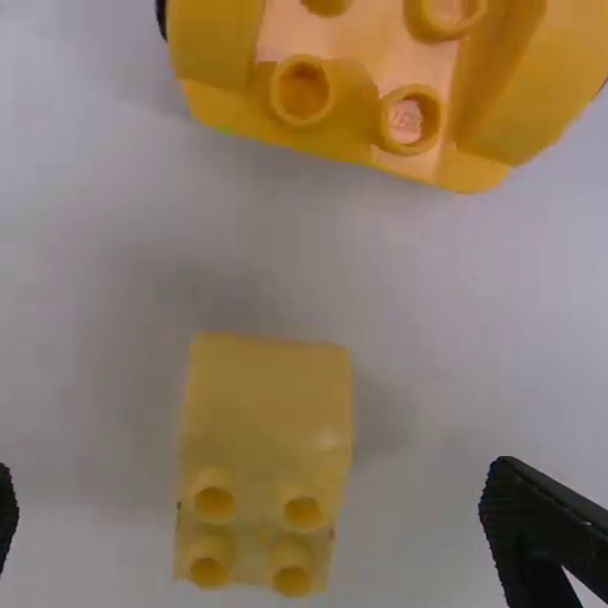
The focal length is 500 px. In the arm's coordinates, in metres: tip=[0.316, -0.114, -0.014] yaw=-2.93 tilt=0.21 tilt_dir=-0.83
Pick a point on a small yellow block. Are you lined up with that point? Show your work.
Small yellow block: at (265, 457)
Where the gripper would land: (250, 488)
Offset right in the picture ≈ 0.003 m
Offset up in the picture ≈ 0.012 m
Picture right, in the arm's axes = (cos(yaw), sin(yaw)) = (cos(-2.93), sin(-2.93)) = (-0.978, -0.210)
Picture up, in the arm's axes = (-sin(yaw), cos(yaw)) = (0.210, -0.978)
Move = offset right * picture right + offset up * picture up = 0.003 * (-0.978, -0.210) + 0.012 * (0.210, -0.978) = (0.000, -0.012) m
Target = tip + move = (0.316, -0.114) + (0.000, -0.012) = (0.316, -0.126) m
Distance to move = sqrt(0.000^2 + (-0.012)^2) = 0.012 m
Lined up (within 0.02 m)? 0.012 < 0.02, so yes
